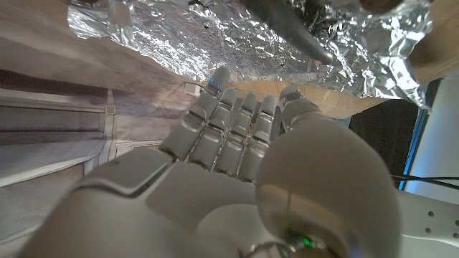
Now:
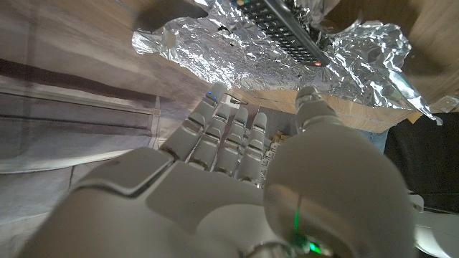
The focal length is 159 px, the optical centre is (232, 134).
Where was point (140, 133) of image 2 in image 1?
[90, 137]
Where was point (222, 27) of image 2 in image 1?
[195, 1]
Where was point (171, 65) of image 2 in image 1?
[125, 51]
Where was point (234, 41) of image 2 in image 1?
[209, 21]
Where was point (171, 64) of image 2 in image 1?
[127, 50]
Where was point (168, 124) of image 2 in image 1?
[126, 123]
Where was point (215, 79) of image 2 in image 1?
[186, 70]
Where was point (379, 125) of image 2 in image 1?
[346, 112]
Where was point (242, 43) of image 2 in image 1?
[220, 24]
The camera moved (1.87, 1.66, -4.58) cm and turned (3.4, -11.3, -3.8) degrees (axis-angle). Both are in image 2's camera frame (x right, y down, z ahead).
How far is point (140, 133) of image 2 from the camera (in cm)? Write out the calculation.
Match in image 1: (90, 137)
Lens distortion: small
Corrected for the turn = (90, 137) rotated by (-3.4, 11.3, 3.8) degrees = (138, 138)
Disparity in y = 138 − 133 = 5 px, too small to triangulate
Depth by eye ≈ 58.6 cm
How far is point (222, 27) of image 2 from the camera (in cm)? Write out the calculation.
Match in image 1: (195, 1)
Lens distortion: small, but non-square pixels can throw off triangulation
Depth by eye ≈ 23.5 cm
